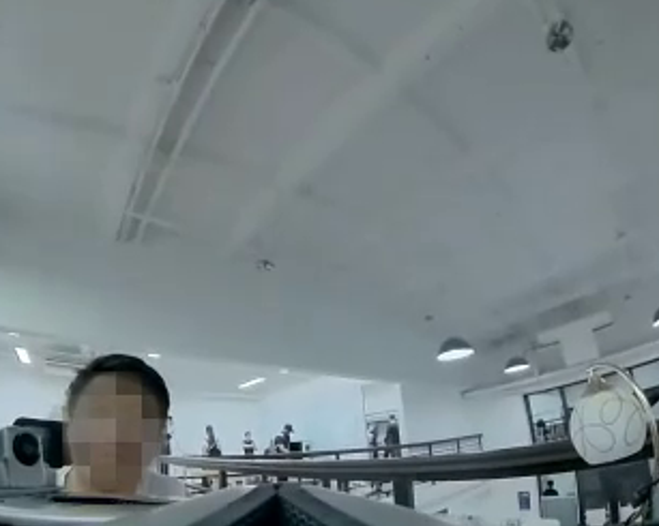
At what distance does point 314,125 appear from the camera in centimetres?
269.3

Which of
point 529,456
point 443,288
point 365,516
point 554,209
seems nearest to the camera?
point 365,516

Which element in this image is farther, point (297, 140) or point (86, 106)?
point (297, 140)

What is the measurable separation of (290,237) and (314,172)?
900 mm

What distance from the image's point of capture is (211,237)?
3.561 m

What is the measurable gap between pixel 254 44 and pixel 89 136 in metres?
1.453

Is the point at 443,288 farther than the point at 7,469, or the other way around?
the point at 443,288

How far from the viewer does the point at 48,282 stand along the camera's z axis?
109.13 inches

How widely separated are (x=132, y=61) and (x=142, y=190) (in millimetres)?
1183

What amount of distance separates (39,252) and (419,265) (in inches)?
177.95

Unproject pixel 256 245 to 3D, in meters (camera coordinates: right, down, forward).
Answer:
(-0.843, -0.214, 3.779)

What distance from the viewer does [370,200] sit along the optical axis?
11.228ft

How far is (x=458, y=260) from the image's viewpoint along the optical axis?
14.058ft

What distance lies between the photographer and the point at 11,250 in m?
2.561

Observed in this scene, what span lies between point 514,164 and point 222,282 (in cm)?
337.4

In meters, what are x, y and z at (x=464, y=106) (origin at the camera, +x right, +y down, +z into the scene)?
(1.123, -1.317, 2.639)

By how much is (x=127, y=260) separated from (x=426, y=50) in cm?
338.2

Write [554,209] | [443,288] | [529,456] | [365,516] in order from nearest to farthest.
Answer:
[365,516] → [529,456] → [554,209] → [443,288]

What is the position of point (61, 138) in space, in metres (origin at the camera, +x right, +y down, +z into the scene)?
(-2.092, -1.126, 2.123)

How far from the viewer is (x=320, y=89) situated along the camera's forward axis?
2432 mm

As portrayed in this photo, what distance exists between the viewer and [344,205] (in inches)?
135.67

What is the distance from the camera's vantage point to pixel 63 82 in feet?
5.935

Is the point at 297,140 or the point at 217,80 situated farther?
the point at 297,140
